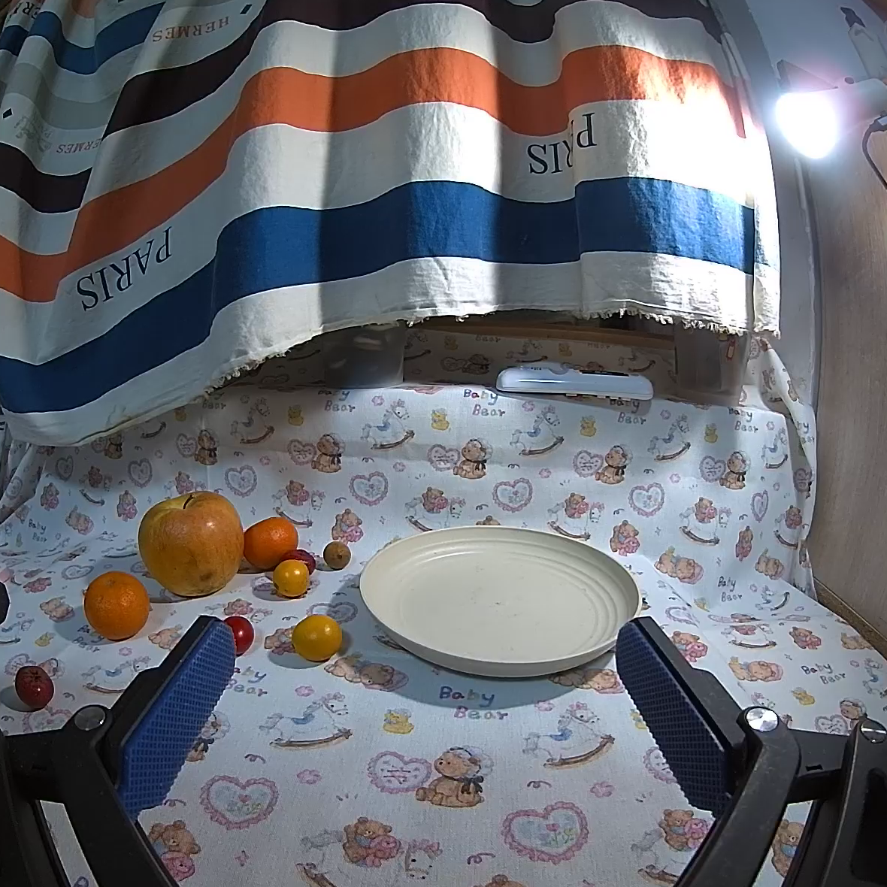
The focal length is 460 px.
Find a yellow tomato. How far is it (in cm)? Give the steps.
Position in the image: (319, 635)
Endpoints: (300, 621), (333, 654)
Apparent size = √((333 − 300)² + (654 − 621)²) = 47 px
Physical size ≈ 2.7 cm
Depth = focal length × physical size / apparent size = 460 × 2.7 / 47 = 26.4 cm
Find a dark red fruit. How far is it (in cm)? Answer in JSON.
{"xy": [244, 635], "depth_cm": 25.9}
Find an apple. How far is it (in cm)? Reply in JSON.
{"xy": [190, 537], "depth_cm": 29.3}
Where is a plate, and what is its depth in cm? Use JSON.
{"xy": [491, 601], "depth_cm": 32.0}
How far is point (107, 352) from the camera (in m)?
0.36
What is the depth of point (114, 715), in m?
0.06
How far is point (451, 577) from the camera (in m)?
0.35
